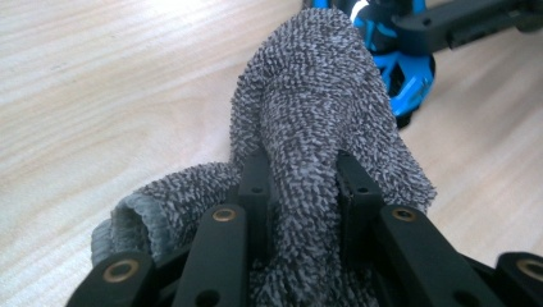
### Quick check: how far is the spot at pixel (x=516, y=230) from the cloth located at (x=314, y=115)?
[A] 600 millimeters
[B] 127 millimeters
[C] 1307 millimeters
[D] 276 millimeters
B

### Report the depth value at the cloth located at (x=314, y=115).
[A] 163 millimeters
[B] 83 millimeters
B

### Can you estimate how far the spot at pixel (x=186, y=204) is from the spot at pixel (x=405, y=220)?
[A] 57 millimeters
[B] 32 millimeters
A

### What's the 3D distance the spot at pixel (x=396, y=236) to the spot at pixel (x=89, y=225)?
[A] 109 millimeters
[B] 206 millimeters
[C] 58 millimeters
A

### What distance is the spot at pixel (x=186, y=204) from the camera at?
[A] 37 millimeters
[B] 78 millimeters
B

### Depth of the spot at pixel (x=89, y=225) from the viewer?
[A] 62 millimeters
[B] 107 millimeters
B

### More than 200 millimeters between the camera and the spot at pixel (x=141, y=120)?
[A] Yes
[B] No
B

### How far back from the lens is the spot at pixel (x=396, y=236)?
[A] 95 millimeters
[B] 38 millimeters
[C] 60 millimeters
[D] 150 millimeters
C

